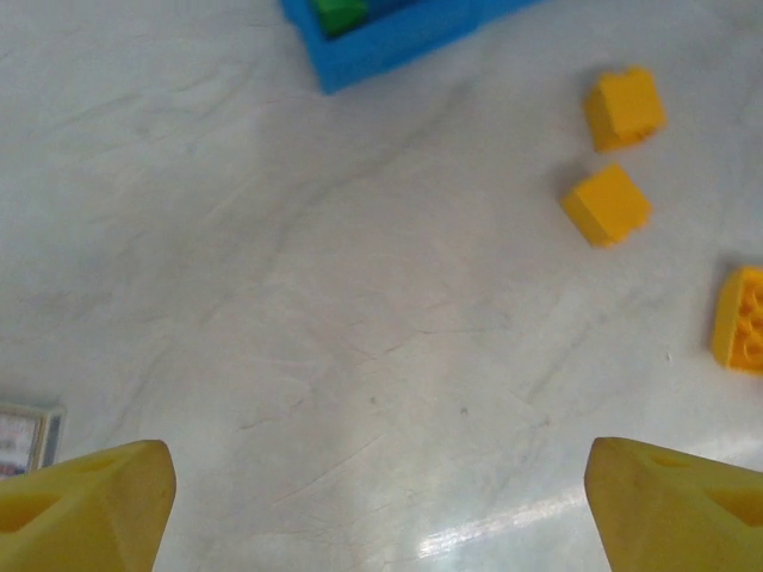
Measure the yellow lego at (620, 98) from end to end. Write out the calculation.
True size ≈ 4.6 cm
Opposite edges: (613, 73), (633, 143)
Size in the image = √((633 − 613)² + (143 − 73)²) = 73 px
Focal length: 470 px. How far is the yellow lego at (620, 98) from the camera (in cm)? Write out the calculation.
Depth = focal length × true size ÷ size in the image = 470 × 4.6 ÷ 73 = 29.6 cm
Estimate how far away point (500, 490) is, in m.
0.303
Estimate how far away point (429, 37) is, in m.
0.300
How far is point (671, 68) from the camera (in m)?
0.320
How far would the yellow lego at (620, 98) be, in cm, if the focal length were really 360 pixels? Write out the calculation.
Depth = focal length × true size ÷ size in the image = 360 × 4.6 ÷ 73 = 22.7 cm
